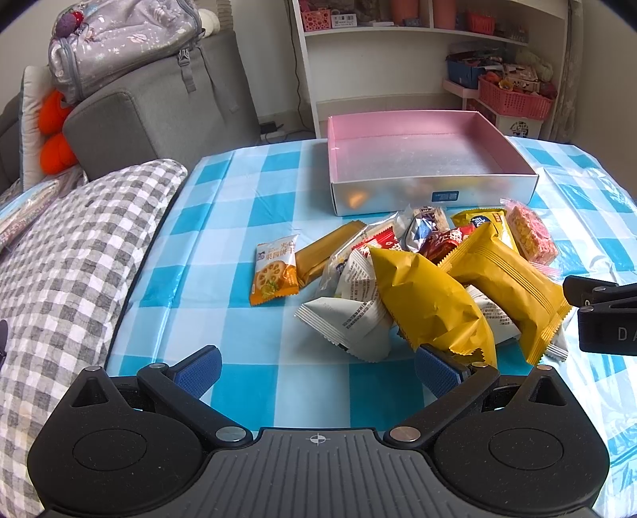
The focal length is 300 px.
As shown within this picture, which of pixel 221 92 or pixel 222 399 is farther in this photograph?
pixel 221 92

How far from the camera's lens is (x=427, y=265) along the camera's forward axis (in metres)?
0.18

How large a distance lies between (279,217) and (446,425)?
1.022 ft

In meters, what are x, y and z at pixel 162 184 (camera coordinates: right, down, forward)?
(-0.229, -0.132, 0.376)

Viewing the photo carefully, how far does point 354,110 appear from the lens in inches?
47.79

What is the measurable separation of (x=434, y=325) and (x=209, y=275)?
0.769ft

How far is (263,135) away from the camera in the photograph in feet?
3.86

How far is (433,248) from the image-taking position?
0.25m

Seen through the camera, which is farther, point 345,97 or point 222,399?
point 345,97

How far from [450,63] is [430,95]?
8.09 inches

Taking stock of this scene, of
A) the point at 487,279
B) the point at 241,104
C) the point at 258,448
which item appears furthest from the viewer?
the point at 241,104

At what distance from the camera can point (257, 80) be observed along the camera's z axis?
102.8cm

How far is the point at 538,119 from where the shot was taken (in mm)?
825

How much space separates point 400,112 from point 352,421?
0.43 m

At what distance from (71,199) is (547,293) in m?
0.62

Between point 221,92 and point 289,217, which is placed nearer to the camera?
point 289,217

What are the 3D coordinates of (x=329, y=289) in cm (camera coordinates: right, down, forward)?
(0.8, 1.1, 23.4)

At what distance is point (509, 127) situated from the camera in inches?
35.06

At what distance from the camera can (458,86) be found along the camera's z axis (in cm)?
98.1

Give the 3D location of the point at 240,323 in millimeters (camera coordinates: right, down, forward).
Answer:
(-71, 43, 262)

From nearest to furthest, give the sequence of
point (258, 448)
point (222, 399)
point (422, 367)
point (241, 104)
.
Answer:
point (258, 448), point (422, 367), point (222, 399), point (241, 104)

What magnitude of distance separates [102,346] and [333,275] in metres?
0.24

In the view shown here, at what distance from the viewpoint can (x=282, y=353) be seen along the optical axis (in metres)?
0.24
